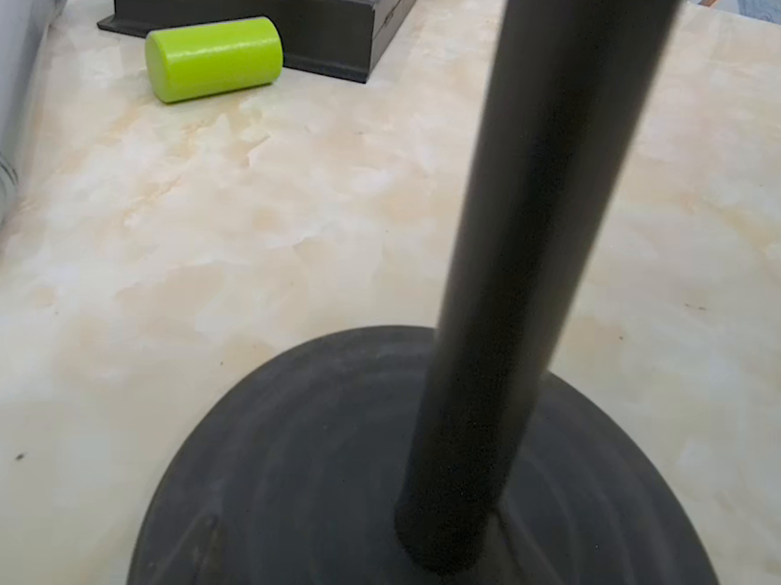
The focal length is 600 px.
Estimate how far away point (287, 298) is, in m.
0.18
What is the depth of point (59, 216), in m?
0.20
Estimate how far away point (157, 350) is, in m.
0.16
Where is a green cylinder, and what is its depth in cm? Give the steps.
Location: (214, 58)
Edge pixels: (147, 69), (280, 47)
Apparent size = sqrt((280 - 147)^2 + (69 - 47)^2) = 135 px
True size ≈ 6.1 cm
Depth = focal length * true size / apparent size = 600 * 6.1 / 135 = 27.1 cm
